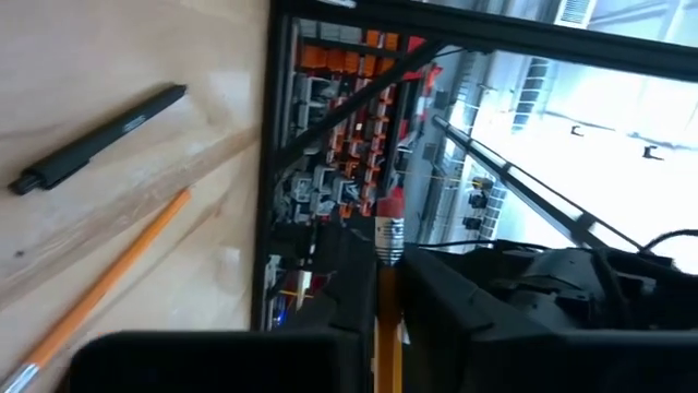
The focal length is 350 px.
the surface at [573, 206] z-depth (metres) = 3.05
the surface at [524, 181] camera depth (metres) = 3.65
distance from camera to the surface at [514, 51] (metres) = 0.46
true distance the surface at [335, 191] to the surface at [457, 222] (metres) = 3.07
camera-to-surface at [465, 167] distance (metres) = 4.68
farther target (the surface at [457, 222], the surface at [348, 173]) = surface at [457, 222]
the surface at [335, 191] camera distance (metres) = 2.19
